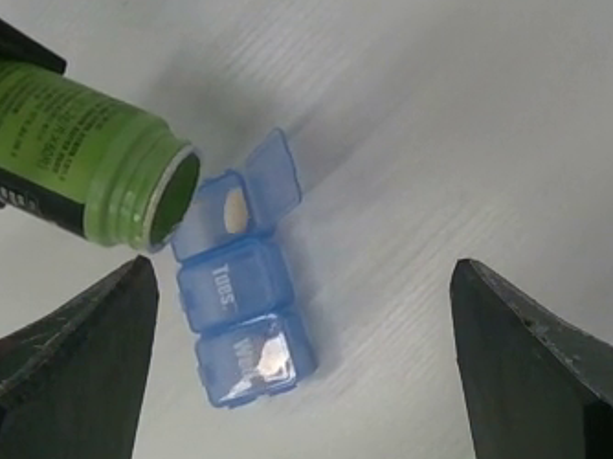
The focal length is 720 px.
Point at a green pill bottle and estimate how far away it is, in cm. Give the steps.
Position in the image: (55, 147)
Edges: (10, 204), (64, 77)
Span in the image = sqrt((64 - 10)**2 + (204 - 77)**2) = 138 px
True span ~ 4.6 cm
Distance = focal length * true span / span in the image = 720 * 4.6 / 138 = 24.0 cm
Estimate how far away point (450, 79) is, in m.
0.27
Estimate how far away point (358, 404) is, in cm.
27.3
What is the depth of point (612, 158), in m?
0.25
